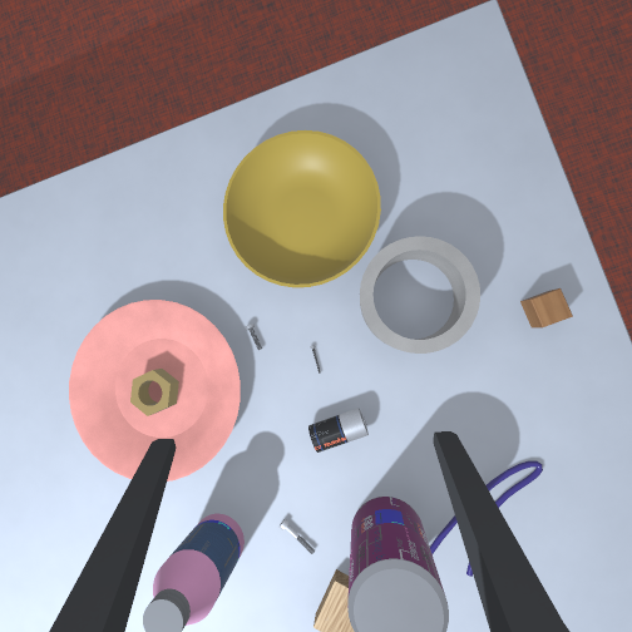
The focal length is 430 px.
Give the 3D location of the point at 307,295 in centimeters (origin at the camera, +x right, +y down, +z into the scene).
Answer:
(-0.8, -2.0, 42.5)

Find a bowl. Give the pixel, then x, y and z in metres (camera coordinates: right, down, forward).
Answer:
(301, 208), at (-0.014, -0.105, 0.425)

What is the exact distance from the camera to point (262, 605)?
1.367ft

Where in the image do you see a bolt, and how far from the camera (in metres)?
(253, 335), 0.422 metres

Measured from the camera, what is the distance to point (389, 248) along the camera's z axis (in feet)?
1.22

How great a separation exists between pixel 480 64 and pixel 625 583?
0.49 meters

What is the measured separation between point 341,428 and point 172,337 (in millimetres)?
190

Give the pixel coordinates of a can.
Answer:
[394, 583]

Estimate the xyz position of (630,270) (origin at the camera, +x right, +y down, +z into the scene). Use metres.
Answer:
(0.759, -0.111, 1.071)

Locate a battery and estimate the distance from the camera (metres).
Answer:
(337, 430), 0.391 metres

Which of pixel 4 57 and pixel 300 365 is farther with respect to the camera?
pixel 4 57

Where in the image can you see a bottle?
[193,577]

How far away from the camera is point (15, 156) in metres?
1.26

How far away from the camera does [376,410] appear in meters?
0.41

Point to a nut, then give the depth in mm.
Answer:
(143, 393), 423 mm

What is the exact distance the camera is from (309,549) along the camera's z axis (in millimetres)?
408

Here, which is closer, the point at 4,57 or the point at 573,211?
the point at 573,211

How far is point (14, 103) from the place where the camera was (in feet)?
4.15

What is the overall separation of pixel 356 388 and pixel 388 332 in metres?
0.08

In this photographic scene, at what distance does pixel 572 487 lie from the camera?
0.39 m

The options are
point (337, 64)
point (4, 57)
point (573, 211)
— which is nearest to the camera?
point (573, 211)

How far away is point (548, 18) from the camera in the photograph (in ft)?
3.66

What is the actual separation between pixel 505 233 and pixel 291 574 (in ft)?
1.25
